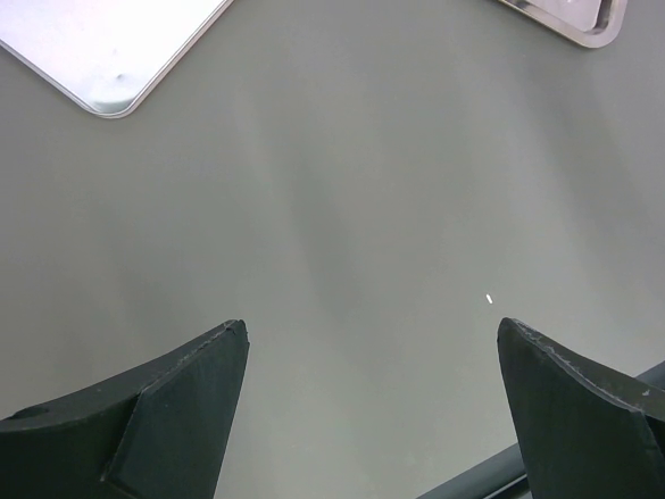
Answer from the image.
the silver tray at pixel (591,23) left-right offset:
195 millimetres right.
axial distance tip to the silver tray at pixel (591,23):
343 millimetres.
